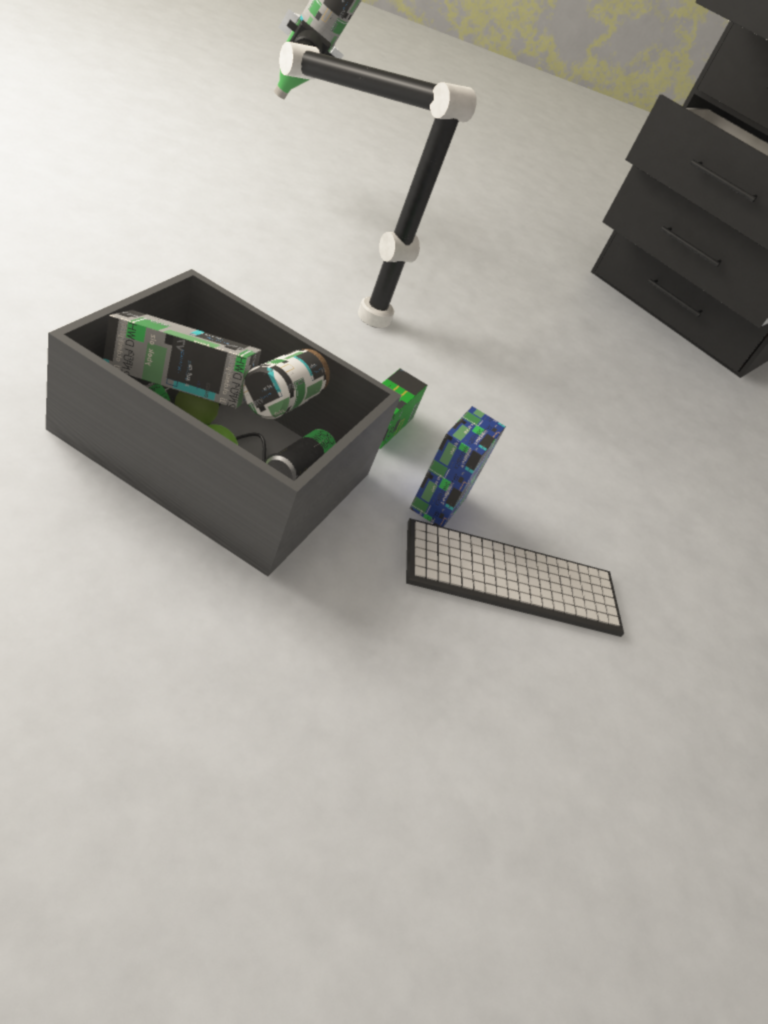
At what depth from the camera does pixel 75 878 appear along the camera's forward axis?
29.36 inches

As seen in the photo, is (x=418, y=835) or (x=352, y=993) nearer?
(x=352, y=993)

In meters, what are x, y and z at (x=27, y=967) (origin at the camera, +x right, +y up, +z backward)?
(-0.315, -0.403, -0.686)

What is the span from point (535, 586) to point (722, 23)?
3762mm

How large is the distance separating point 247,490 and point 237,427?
0.29m

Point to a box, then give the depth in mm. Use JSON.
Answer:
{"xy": [179, 357], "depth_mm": 1075}

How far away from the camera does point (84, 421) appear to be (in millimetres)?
1084

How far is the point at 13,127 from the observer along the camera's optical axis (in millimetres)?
1732

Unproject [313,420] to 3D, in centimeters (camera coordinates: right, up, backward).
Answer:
(-11.6, 15.0, -127.3)

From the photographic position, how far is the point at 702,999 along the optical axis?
2.821 feet

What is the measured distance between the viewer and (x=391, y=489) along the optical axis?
50.75 inches

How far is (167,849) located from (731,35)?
2.03m

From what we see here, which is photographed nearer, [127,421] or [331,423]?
[127,421]

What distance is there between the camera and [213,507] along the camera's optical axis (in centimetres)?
105.3

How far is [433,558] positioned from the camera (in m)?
1.18

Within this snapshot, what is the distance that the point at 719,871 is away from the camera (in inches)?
38.61

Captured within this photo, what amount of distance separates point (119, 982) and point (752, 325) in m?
1.95

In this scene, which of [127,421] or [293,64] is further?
[293,64]

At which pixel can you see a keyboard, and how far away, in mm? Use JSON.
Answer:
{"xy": [511, 577], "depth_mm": 1209}
